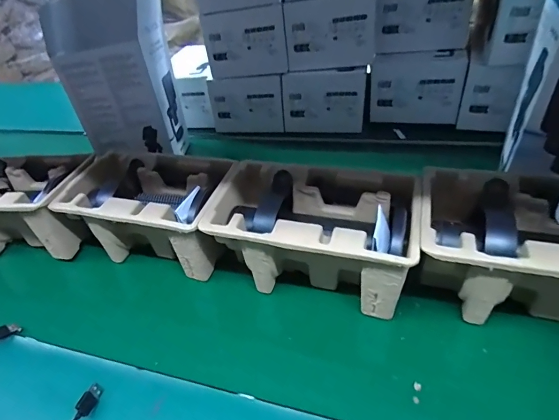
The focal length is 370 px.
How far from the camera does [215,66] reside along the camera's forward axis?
0.70 meters

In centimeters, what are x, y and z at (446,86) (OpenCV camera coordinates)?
(28.3, -21.1, 66.7)

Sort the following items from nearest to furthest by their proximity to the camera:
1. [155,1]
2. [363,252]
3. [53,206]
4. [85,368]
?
[363,252]
[85,368]
[53,206]
[155,1]

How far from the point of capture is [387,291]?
0.39m

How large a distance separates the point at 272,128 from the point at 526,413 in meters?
0.58

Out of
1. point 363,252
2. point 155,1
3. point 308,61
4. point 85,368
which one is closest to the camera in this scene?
point 363,252

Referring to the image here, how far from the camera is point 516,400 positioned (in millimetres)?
405

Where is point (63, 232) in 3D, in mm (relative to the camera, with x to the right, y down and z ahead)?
(-304, 32, 495)

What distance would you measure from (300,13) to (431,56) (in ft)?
0.79

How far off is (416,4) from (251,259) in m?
0.53

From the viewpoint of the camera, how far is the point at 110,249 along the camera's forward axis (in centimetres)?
50.1

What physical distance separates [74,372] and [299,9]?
24.70 inches

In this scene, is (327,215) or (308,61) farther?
(308,61)

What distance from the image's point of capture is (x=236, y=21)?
2.094ft

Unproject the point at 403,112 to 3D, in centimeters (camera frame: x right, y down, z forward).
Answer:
(23.0, -18.5, 72.6)

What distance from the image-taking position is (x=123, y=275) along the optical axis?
0.54 m

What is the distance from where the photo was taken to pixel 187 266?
467 millimetres

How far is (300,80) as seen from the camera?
0.69m

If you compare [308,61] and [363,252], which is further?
[308,61]

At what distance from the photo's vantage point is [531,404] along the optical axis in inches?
15.75

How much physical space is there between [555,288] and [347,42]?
0.48 meters

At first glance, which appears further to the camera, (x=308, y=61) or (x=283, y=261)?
(x=308, y=61)

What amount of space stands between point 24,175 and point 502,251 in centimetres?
63.9
